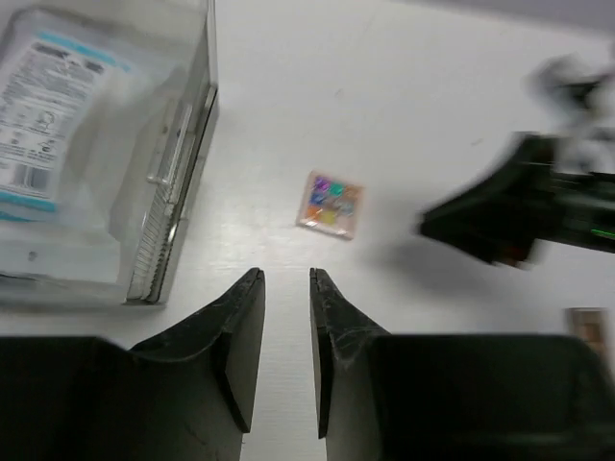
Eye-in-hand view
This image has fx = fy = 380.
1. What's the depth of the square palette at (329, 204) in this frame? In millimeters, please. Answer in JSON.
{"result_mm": 467}
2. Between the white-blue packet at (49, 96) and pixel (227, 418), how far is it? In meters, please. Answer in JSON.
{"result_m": 0.250}
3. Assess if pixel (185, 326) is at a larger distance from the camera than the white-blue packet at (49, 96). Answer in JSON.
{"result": false}
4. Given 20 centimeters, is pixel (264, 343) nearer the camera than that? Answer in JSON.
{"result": false}
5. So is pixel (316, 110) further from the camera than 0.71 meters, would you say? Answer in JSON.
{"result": false}
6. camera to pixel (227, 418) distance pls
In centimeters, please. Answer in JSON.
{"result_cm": 8.3}
